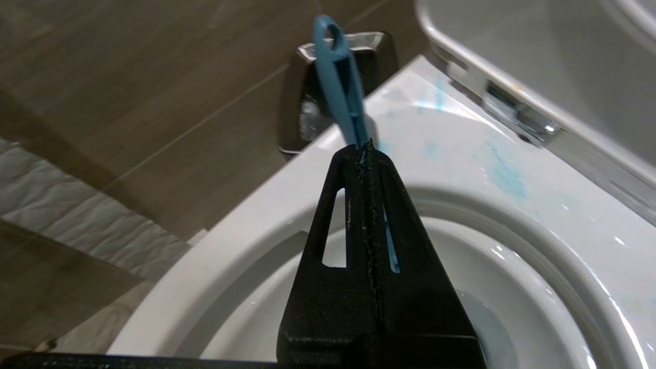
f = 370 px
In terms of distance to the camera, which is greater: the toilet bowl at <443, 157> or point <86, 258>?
point <86, 258>
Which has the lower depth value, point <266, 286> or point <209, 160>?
point <266, 286>
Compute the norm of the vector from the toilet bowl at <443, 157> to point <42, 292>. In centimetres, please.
about 81.8 cm
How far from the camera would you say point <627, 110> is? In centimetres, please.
about 19.9 cm
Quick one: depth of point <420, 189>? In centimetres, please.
about 30.3 cm
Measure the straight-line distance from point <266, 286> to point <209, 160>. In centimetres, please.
about 39.7 cm
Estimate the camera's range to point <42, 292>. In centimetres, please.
about 72.7 cm
